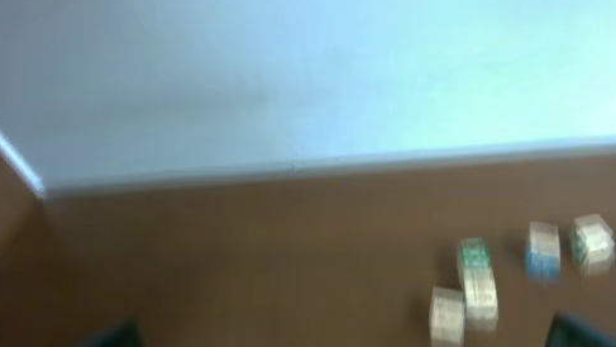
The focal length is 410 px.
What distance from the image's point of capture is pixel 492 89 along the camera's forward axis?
1.751 feet

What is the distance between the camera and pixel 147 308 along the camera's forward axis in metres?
0.50

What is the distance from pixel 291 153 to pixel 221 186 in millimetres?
118

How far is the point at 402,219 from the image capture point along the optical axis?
0.52m

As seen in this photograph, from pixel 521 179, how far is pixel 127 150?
0.58m

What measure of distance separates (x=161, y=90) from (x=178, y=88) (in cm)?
2.6

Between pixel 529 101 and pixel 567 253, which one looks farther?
pixel 529 101

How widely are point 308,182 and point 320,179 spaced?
20 millimetres

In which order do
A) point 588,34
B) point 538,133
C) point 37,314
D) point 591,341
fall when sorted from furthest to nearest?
1. point 538,133
2. point 37,314
3. point 588,34
4. point 591,341

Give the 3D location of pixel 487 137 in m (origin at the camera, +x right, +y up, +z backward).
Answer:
(0.265, 0.053, -0.584)

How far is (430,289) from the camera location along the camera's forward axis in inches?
17.27

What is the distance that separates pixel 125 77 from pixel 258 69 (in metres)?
0.18

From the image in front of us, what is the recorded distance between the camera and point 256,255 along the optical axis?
527mm

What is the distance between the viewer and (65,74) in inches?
22.84

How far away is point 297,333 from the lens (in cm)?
43.2

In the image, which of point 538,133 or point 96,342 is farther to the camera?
point 538,133

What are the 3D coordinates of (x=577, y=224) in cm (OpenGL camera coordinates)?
(32.6, -6.2, -46.3)

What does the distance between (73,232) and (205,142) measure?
9.04 inches

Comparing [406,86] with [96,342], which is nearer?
[96,342]

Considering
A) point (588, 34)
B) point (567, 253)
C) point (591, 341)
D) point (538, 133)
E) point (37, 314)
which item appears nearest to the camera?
point (591, 341)

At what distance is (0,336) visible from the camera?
0.51m

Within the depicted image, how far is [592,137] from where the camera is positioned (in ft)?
1.86

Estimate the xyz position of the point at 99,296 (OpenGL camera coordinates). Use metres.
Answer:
(-0.255, -0.152, -0.523)
